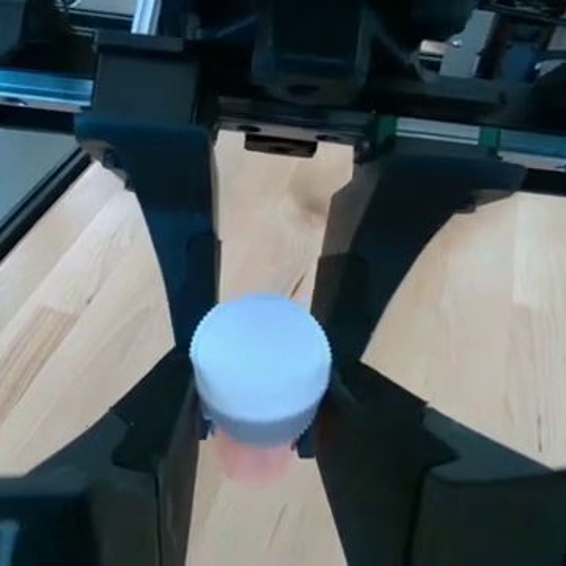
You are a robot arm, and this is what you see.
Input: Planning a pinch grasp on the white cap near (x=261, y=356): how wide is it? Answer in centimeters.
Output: 2.4 cm wide.
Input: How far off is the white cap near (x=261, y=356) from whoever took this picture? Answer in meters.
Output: About 0.090 m from the camera.
